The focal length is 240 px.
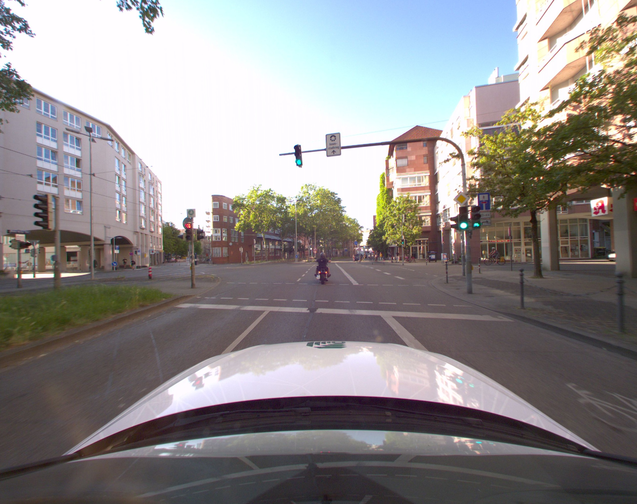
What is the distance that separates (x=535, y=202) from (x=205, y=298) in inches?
556

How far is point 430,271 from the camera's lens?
17.5m

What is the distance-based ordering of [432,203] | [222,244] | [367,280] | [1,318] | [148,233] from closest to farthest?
[1,318] → [367,280] → [432,203] → [148,233] → [222,244]

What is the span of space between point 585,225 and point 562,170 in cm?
3446

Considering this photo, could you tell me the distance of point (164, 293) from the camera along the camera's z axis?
800cm

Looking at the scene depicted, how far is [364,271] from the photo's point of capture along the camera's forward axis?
1945 cm

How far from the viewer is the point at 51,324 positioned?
4599 mm

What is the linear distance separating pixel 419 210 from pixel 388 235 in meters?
6.53

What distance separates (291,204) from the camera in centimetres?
6189

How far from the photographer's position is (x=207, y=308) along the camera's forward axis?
6.86 metres

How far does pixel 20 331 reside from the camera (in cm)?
404

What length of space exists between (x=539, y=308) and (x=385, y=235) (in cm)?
3518

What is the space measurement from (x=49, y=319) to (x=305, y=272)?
15343 mm

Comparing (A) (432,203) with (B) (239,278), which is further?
(A) (432,203)

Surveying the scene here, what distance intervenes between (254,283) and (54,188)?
33.6 metres

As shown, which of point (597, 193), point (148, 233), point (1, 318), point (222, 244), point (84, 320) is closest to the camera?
point (1, 318)

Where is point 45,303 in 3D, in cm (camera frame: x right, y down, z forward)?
(-669, 124, 574)

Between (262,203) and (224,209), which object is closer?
(262,203)

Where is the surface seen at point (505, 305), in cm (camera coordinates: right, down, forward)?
(503, 150, 657)

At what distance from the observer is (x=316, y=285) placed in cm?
1156

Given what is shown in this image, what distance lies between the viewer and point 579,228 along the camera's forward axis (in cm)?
2950

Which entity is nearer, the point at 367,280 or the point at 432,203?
the point at 367,280

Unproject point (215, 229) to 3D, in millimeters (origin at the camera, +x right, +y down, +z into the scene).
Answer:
(-29174, -5536, 64653)
